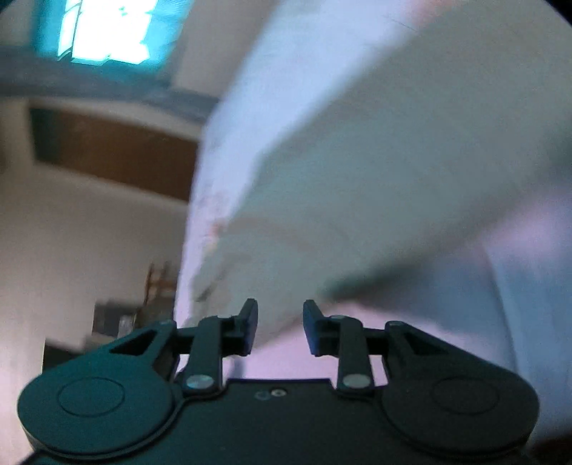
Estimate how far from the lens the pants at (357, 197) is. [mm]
It's about 197 mm away.

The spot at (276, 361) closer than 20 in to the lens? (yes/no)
Yes

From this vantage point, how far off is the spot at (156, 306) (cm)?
The spot at (156, 306) sits about 184.5 cm away.

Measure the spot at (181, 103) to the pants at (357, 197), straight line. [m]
Straight line: 1.797 m.

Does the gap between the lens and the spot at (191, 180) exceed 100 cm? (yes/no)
Yes

